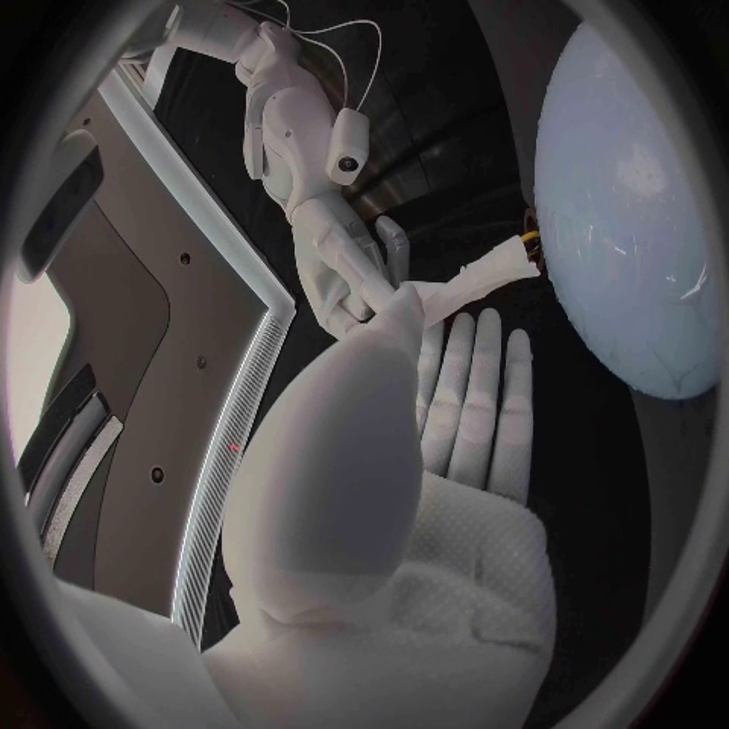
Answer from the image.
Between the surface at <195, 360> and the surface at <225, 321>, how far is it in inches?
11.9 inches
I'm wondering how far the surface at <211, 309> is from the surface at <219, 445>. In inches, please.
28.8 inches
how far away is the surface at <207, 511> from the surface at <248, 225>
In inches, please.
64.1 inches
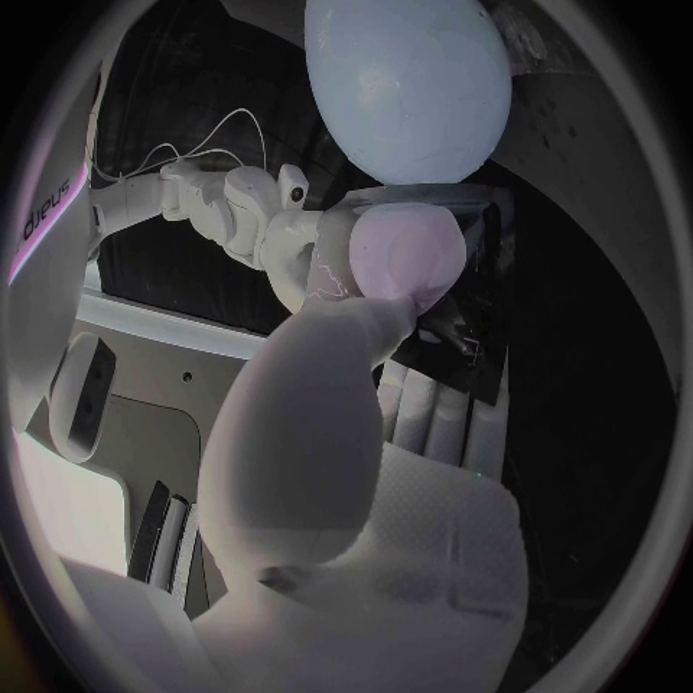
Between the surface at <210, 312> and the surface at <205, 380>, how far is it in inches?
18.6 inches
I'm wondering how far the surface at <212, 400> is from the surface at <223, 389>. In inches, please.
4.4 inches
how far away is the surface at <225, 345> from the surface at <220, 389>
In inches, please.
12.9 inches
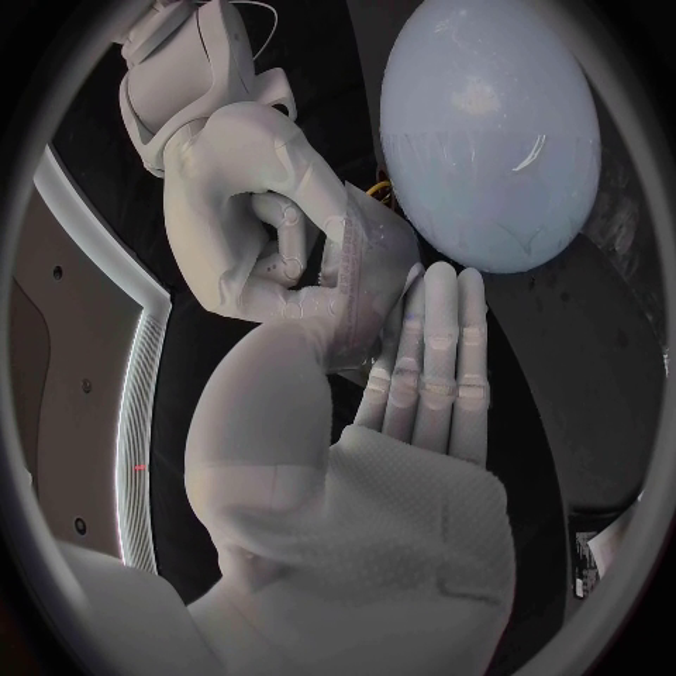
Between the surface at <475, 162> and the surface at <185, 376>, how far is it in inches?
49.2 inches
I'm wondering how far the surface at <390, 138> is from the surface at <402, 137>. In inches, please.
0.6 inches
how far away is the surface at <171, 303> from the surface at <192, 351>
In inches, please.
23.9 inches
